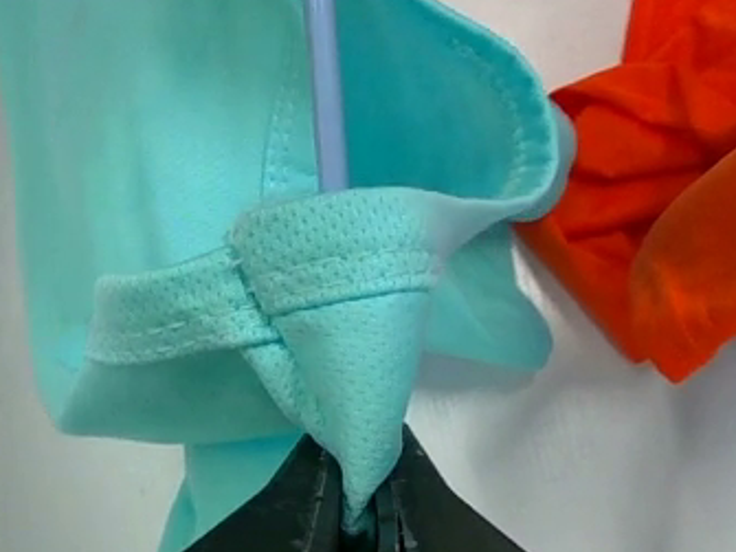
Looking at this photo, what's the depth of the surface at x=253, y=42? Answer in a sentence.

It's 8.3 inches away.

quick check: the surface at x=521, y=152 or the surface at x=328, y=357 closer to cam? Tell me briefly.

Going with the surface at x=328, y=357.

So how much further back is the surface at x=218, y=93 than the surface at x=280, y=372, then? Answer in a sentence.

That's about 3.8 inches.

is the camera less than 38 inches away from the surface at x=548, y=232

yep

